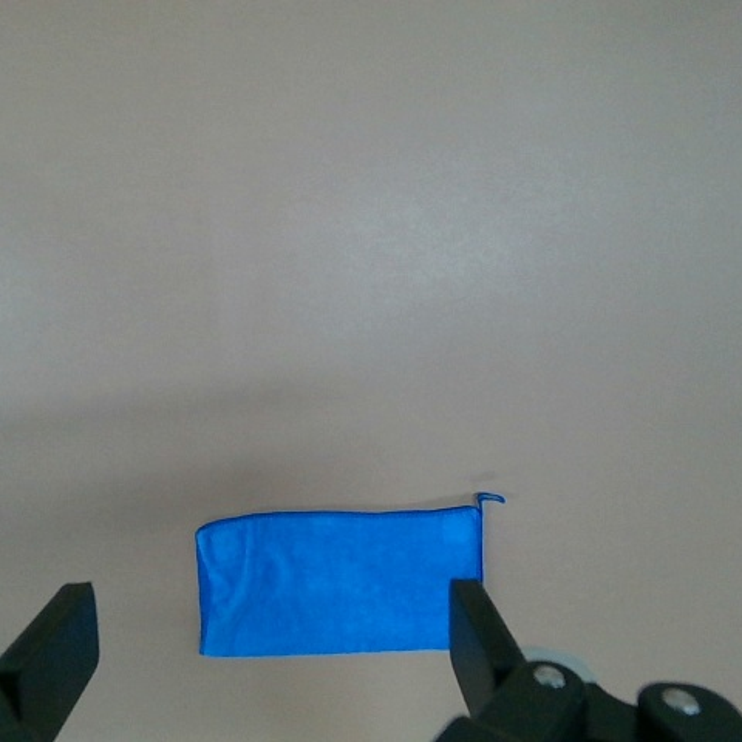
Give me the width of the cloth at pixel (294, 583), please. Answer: Approx. 15.1 centimeters.
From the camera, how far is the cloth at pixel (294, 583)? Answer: Approx. 61.6 centimeters.
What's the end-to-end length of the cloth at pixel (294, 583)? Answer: Approx. 28.9 centimeters.
